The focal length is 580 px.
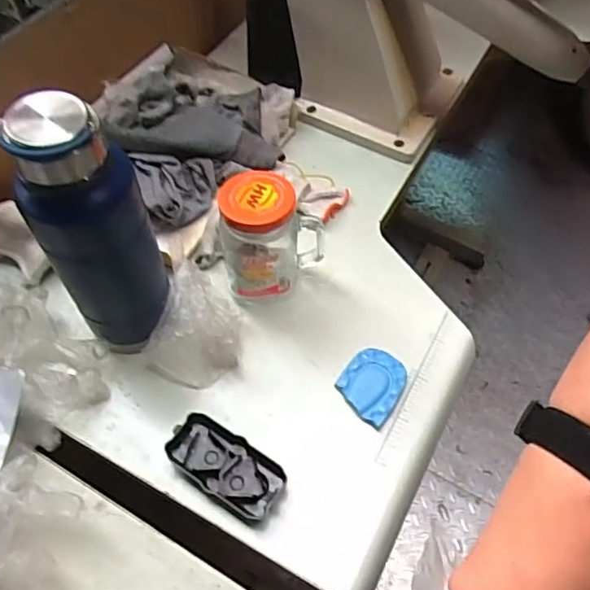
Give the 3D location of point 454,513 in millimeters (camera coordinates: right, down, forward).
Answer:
(353, 484, 1274)

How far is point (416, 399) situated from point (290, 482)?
15.1cm

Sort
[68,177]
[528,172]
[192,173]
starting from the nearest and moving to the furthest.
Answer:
1. [68,177]
2. [192,173]
3. [528,172]

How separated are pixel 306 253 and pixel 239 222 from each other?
0.133m

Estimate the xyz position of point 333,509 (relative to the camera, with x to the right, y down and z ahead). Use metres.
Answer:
(0.035, 0.196, 0.530)

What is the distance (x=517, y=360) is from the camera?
150.8cm

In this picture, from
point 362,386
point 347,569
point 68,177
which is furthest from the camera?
point 362,386

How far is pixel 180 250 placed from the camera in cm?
64.2

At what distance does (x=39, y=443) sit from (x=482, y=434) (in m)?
1.084

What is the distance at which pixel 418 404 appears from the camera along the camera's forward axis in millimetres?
579

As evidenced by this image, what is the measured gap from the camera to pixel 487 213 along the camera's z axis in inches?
70.99

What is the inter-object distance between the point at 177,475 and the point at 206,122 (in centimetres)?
43.6

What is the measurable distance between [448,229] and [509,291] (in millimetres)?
260

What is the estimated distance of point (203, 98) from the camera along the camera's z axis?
0.820 metres

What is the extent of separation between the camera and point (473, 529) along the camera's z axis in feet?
4.097

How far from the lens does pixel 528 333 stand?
155.4 cm

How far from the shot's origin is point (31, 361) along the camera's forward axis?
58.1 cm

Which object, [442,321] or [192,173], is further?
[192,173]

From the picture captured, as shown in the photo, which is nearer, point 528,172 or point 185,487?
point 185,487

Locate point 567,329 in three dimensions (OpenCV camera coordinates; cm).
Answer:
(73.9, 9.5, 155.5)

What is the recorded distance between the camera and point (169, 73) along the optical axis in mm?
830

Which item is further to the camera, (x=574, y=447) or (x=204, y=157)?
(x=204, y=157)

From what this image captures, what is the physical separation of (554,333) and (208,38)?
1.149 meters
